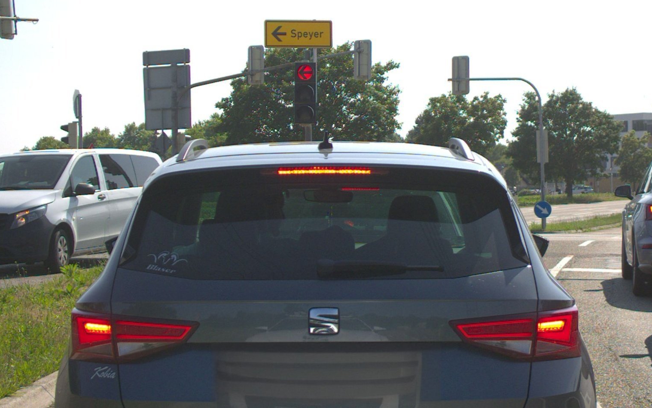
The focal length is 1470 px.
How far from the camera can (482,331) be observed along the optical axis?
434 cm

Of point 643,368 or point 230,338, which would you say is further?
point 643,368

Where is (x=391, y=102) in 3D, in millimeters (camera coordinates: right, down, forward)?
(3043, -4665, 68177)

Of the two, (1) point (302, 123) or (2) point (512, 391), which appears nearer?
(2) point (512, 391)

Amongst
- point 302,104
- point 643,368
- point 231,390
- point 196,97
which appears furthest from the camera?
point 302,104

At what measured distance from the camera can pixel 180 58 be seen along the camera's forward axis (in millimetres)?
53013

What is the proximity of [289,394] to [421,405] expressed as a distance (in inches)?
17.4

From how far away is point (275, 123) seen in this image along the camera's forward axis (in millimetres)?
72660

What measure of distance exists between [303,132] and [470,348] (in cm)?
6323

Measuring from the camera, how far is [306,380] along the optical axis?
4.45 metres

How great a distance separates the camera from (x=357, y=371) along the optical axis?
14.3 ft

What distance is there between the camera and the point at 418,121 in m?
70.8

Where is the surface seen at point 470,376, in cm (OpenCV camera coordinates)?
(43, 51, 437)

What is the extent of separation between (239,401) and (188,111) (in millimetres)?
48596

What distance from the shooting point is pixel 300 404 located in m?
4.31

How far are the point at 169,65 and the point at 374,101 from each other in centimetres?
1674

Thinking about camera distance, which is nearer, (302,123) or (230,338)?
(230,338)

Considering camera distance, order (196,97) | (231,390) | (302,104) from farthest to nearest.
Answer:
(302,104) > (196,97) > (231,390)

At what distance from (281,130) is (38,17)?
1062 inches

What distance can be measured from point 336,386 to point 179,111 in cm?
4916

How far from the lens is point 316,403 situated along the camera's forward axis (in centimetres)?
444

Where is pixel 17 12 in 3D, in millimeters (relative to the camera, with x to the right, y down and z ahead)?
(-8548, -5276, 40908)

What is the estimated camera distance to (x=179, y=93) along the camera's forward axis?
174 ft
